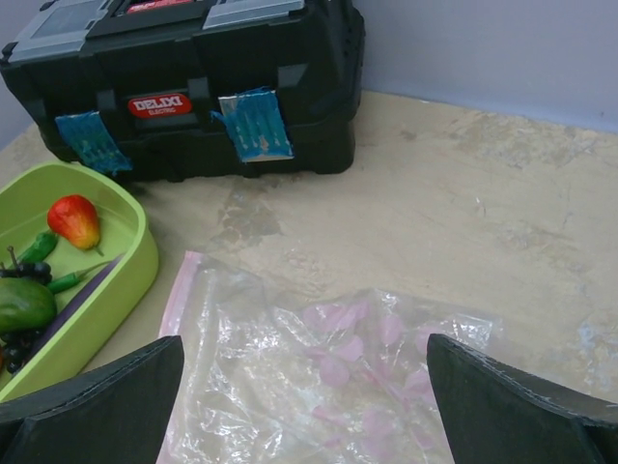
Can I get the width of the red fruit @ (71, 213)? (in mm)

71

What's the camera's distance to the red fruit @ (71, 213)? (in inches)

21.5

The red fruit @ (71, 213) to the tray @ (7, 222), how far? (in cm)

11.0

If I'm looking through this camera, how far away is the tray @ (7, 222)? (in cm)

57.3

